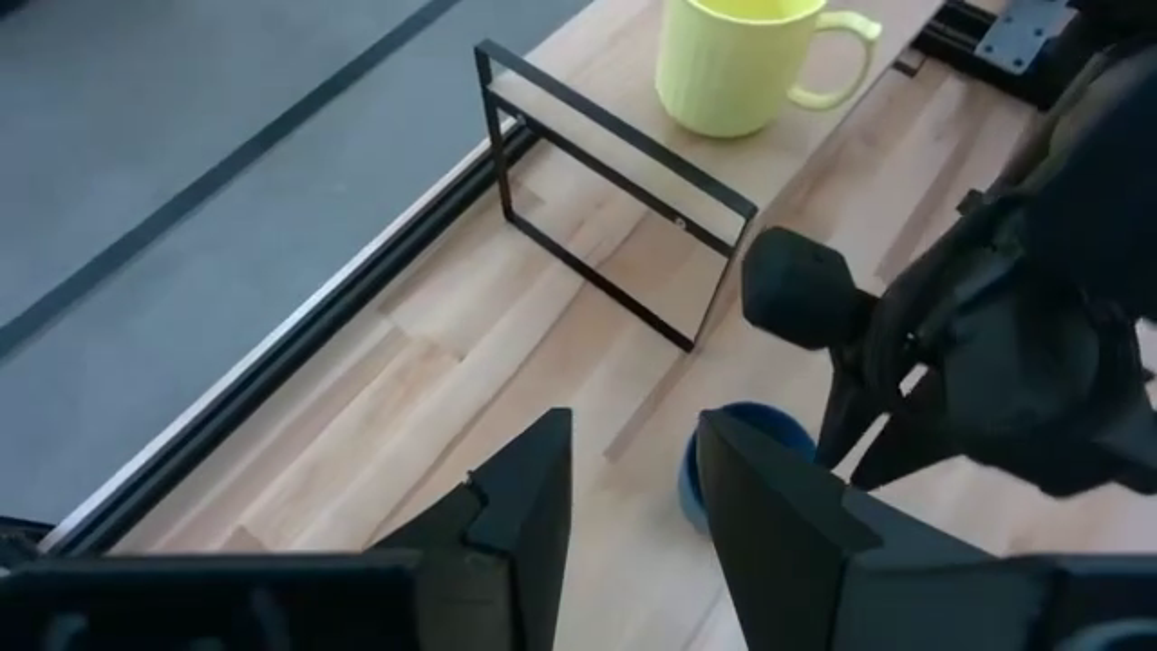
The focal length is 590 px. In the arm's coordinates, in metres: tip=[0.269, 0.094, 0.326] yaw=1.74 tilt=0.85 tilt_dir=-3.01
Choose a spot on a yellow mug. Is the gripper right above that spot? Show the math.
Yellow mug: pixel (733, 46)
Where the gripper would land: (580, 593)
Gap right in the picture ~ 0.071 m
Gap up in the picture ~ 0.236 m
Picture right, in the arm's axes = (cos(yaw), sin(yaw)) = (cos(1.74), sin(1.74)) = (-0.168, 0.986)
Picture up, in the arm's axes = (-sin(yaw), cos(yaw)) = (-0.986, -0.168)
Move = gap right * picture right + gap up * picture up = 0.071 * (-0.168, 0.986) + 0.236 * (-0.986, -0.168) = (-0.245, 0.030) m
New position = tip + move = (0.269, 0.094) + (-0.245, 0.030) = (0.024, 0.124) m
Distance to move = sqrt((-0.245)**2 + 0.030**2) = 0.247 m
Lined up (within 0.02 m)? 0.247 >= 0.02, so no
